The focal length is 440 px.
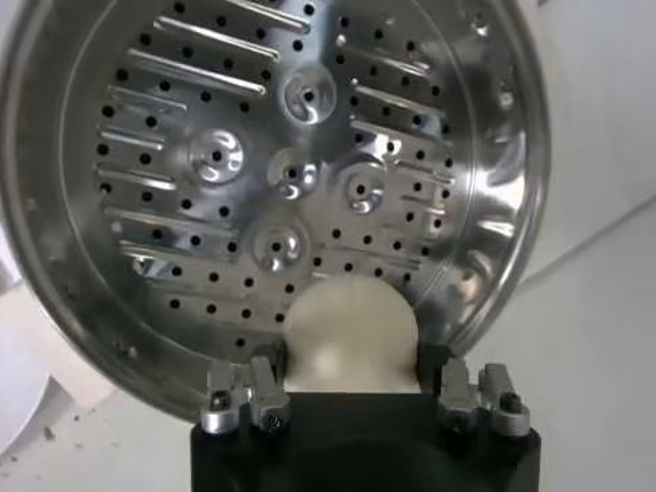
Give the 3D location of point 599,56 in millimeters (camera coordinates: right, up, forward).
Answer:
(328, 229, 533)

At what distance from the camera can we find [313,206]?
31.0 cm

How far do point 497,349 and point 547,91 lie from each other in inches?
12.62

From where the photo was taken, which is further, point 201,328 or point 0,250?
point 0,250

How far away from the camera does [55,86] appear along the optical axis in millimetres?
233

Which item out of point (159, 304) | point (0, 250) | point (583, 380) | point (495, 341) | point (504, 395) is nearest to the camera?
point (504, 395)

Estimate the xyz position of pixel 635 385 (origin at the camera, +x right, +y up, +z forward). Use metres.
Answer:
(0.271, -0.123, 0.385)

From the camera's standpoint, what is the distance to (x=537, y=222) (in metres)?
0.276

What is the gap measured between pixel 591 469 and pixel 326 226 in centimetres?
29.9

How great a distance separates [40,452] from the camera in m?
0.428

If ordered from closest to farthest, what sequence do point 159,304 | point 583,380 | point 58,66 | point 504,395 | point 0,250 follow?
1. point 504,395
2. point 58,66
3. point 159,304
4. point 0,250
5. point 583,380

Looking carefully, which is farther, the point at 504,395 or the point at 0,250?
the point at 0,250

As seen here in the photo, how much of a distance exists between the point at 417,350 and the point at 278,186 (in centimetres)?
14.1

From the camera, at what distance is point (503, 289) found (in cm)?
27.9

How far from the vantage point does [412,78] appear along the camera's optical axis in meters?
0.304

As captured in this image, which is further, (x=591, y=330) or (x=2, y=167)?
(x=591, y=330)

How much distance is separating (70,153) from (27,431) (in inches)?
12.43

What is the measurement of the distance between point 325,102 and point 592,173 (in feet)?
1.435

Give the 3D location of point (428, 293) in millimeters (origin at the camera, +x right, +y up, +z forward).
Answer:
(76, -36, 338)

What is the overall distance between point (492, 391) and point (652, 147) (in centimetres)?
59.7

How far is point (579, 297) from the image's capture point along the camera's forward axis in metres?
0.509

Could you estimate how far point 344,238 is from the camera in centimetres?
32.1

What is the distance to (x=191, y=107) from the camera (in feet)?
0.903
